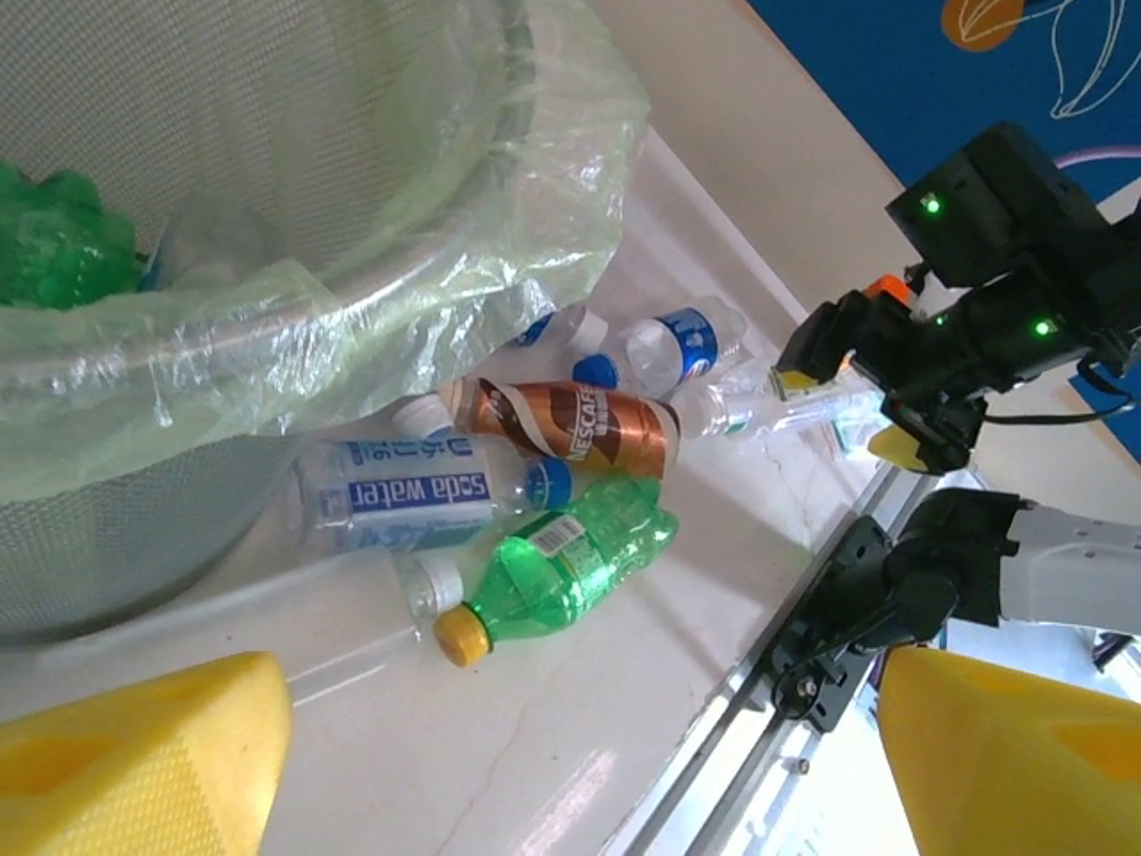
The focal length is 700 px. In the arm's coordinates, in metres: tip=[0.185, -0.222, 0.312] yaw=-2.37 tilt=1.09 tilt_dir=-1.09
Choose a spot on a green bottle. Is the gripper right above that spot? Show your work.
Green bottle: pixel (562, 562)
Spot straight below the gripper: (267, 814)
Error right in the image ≈ 0.119 m
Error up in the image ≈ 0.123 m
Image right, in the arm's axes = (cos(yaw), sin(yaw)) = (cos(-2.37), sin(-2.37)) = (-0.717, -0.697)
Image up, in the arm's axes = (-sin(yaw), cos(yaw)) = (0.697, -0.717)
Move = error right × image right + error up × image up = 0.119 × (-0.717, -0.697) + 0.123 × (0.697, -0.717) = (0.000, -0.171) m
Target = tip + move = (0.185, -0.222) + (0.000, -0.171) = (0.185, -0.393) m
Distance to move = √(0.000² + (-0.171)²) = 0.171 m
Lined up (within 0.02 m)? 0.171 ≥ 0.02, so no
